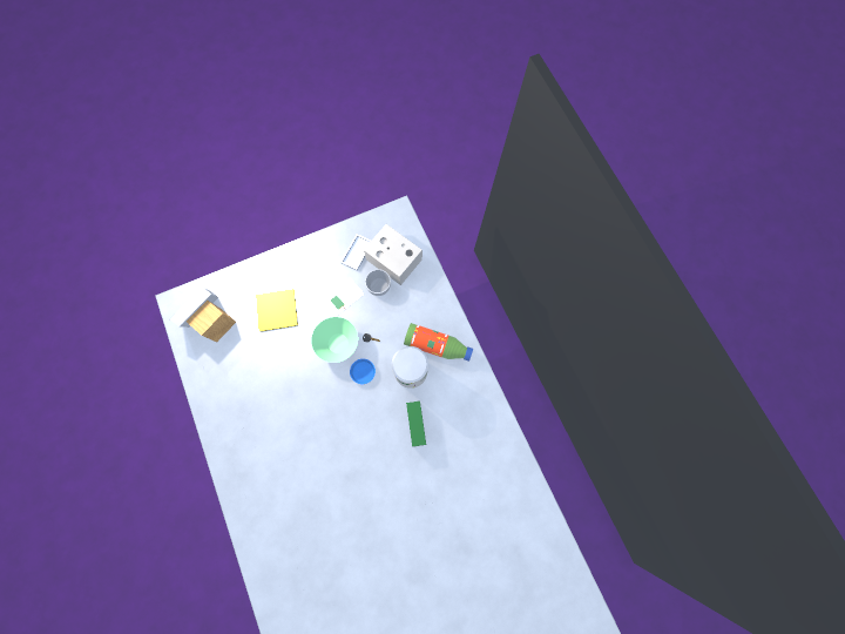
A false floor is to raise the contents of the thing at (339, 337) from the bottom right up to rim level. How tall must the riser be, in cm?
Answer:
4.5cm
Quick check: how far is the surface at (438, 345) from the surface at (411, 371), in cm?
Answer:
10.4cm
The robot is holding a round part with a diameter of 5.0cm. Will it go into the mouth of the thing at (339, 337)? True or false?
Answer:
True
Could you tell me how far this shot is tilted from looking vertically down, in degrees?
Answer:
15°
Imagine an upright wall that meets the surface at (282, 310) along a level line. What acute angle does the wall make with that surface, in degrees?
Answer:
90°
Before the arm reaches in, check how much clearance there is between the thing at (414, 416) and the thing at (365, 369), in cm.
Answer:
9.2cm
